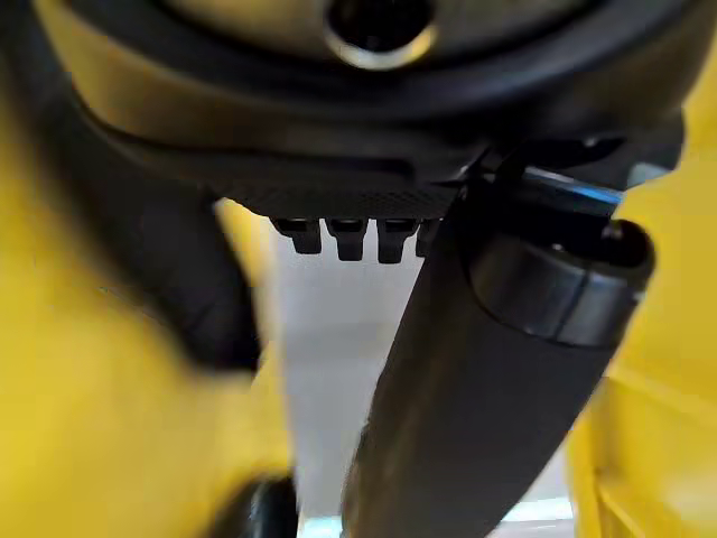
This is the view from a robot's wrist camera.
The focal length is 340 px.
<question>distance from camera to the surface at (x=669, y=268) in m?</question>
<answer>roughly 0.147m</answer>
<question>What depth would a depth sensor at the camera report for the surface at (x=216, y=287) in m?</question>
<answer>roughly 0.159m</answer>
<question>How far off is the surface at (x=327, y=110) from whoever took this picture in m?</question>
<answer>roughly 0.049m</answer>
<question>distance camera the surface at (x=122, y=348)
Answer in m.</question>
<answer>roughly 0.147m</answer>
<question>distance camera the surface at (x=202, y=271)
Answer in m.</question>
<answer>roughly 0.150m</answer>
